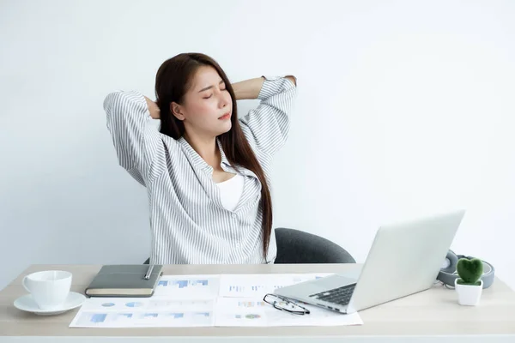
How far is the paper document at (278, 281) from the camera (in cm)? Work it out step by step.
Opposite edges: (220, 277), (329, 275)
Physical size ≈ 28.8 cm
Apparent size = √((329 − 220)² + (277 − 275)²) = 109 px
Focal length ≈ 640 px
Depth = focal length × physical size / apparent size = 640 × 28.8 / 109 = 169.1 cm
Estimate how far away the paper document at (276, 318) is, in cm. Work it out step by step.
Opposite edges: (215, 313), (358, 313)
Physical size ≈ 31.6 cm
Apparent size = 358 − 215 = 143 px
Depth = focal length × physical size / apparent size = 640 × 31.6 / 143 = 141.4 cm
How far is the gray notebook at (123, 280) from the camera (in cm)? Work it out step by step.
Opposite edges: (90, 282), (158, 282)
Physical size ≈ 16.7 cm
Apparent size = 158 − 90 = 68 px
Depth = focal length × physical size / apparent size = 640 × 16.7 / 68 = 157.2 cm
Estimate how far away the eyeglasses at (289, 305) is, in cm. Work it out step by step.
Opposite edges: (263, 297), (309, 314)
Physical size ≈ 11.5 cm
Apparent size = √((309 − 263)² + (314 − 297)²) = 49 px
Depth = focal length × physical size / apparent size = 640 × 11.5 / 49 = 150.2 cm
